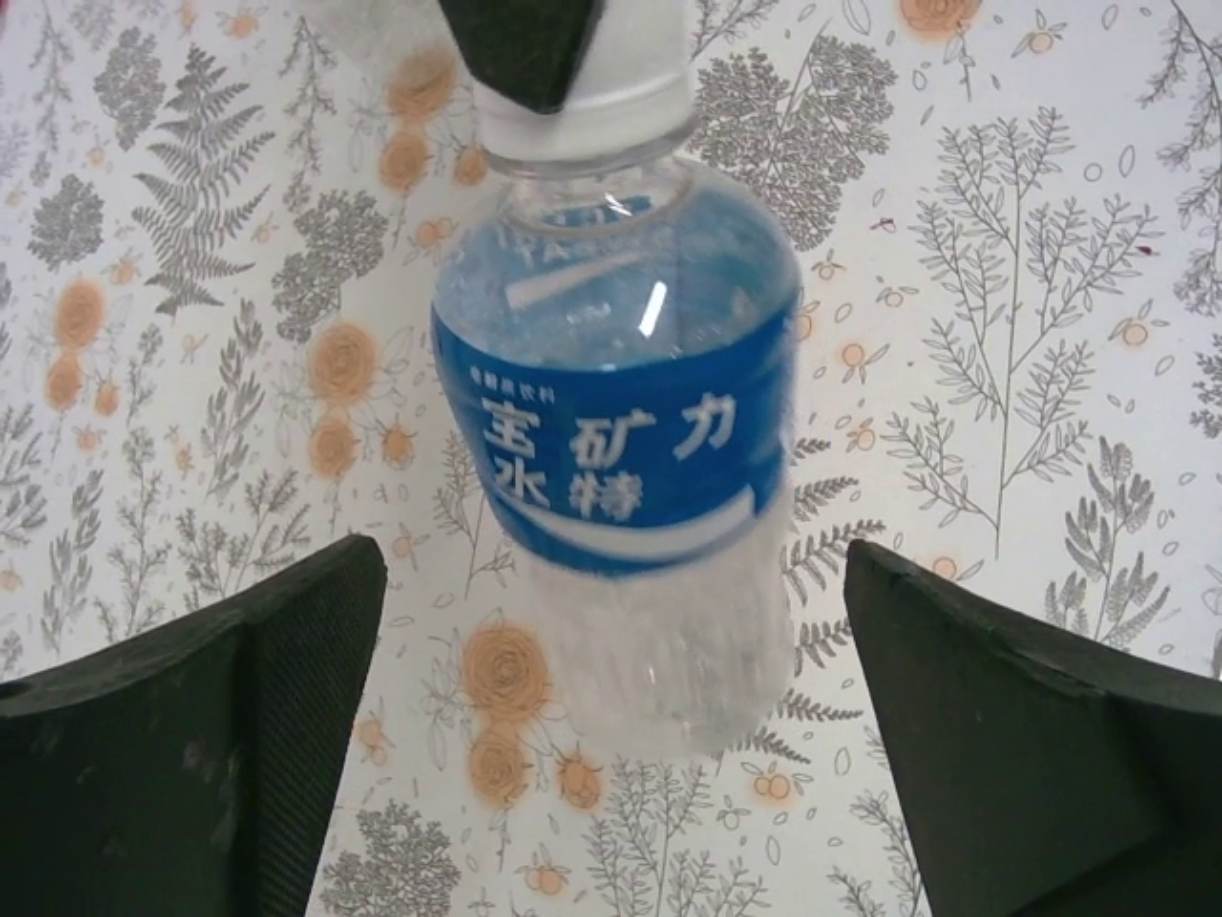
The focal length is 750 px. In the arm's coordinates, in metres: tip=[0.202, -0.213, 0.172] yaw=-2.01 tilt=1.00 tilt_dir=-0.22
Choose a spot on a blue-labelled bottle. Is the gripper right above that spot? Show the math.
Blue-labelled bottle: pixel (617, 300)
Spot straight below the gripper: (749, 540)
Offset right in the image: about 0.017 m (measured in the arm's xy plane; from this camera angle, the point appears left of the landing spot)
Offset up in the image: about 0.037 m
Image right, in the arm's axes = (cos(yaw), sin(yaw)) = (cos(-2.01), sin(-2.01)) = (-0.425, -0.905)
Image up, in the arm's axes = (-sin(yaw), cos(yaw)) = (0.905, -0.425)
Move = offset right * image right + offset up * image up = 0.017 * (-0.425, -0.905) + 0.037 * (0.905, -0.425) = (0.026, -0.031) m
Goal = tip + move = (0.202, -0.213) + (0.026, -0.031) = (0.228, -0.244) m
Length of the move = sqrt(0.026^2 + (-0.031)^2) = 0.040 m
Lined up (within 0.02 m)? 0.040 >= 0.02, so no
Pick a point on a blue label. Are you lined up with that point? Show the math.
Blue label: pixel (634, 469)
Spot straight below the gripper: (749, 540)
Offset right in the image: about 0.016 m (measured in the arm's xy plane; from this camera angle, the point appears left of the landing spot)
Offset up in the image: about 0.014 m
Image right, in the arm's axes = (cos(yaw), sin(yaw)) = (cos(-2.01), sin(-2.01)) = (-0.425, -0.905)
Image up, in the arm's axes = (-sin(yaw), cos(yaw)) = (0.905, -0.425)
Move = offset right * image right + offset up * image up = 0.016 * (-0.425, -0.905) + 0.014 * (0.905, -0.425) = (0.006, -0.020) m
Goal = tip + move = (0.202, -0.213) + (0.006, -0.020) = (0.208, -0.233) m
Length of the move = sqrt(0.006^2 + (-0.020)^2) = 0.021 m
Lined up (within 0.02 m)? 0.021 >= 0.02, so no
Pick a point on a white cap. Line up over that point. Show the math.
White cap: pixel (631, 96)
Spot straight below the gripper: (749, 540)
Offset right in the image: about 0.022 m (measured in the arm's xy plane; from this camera angle, the point appears left of the landing spot)
Offset up in the image: about 0.062 m
Image right, in the arm's axes = (cos(yaw), sin(yaw)) = (cos(-2.01), sin(-2.01)) = (-0.425, -0.905)
Image up, in the arm's axes = (-sin(yaw), cos(yaw)) = (0.905, -0.425)
Move = offset right * image right + offset up * image up = 0.022 * (-0.425, -0.905) + 0.062 * (0.905, -0.425) = (0.047, -0.046) m
Goal = tip + move = (0.202, -0.213) + (0.047, -0.046) = (0.249, -0.259) m
Length of the move = sqrt(0.047^2 + (-0.046)^2) = 0.066 m
Already lined up (within 0.02 m)? 0.066 >= 0.02, so no
